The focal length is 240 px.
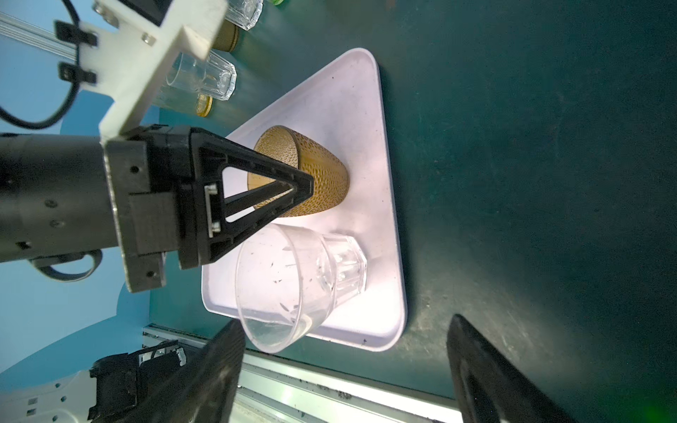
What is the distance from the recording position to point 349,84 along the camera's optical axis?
26.1 cm

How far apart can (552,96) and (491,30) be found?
0.066 meters

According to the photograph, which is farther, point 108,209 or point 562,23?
point 562,23

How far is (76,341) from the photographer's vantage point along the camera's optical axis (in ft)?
1.872

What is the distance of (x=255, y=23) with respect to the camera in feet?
1.368

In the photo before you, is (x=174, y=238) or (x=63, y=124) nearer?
(x=174, y=238)

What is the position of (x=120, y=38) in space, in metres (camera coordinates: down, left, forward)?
(-0.072, 0.110, 0.118)

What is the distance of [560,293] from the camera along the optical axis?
142mm

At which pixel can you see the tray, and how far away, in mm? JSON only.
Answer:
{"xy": [366, 110], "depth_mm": 243}

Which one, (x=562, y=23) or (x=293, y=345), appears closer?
(x=562, y=23)

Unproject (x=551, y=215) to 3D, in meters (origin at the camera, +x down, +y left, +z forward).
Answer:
(0.013, -0.131, 0.148)

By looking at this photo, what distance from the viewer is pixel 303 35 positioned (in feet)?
1.068

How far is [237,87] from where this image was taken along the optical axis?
0.436m

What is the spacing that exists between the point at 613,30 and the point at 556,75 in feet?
0.101

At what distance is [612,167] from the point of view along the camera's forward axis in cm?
13.3

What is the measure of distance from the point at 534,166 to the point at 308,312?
172 millimetres

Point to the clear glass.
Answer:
(303, 281)

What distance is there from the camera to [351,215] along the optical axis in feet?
0.796

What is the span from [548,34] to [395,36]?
12.2 centimetres
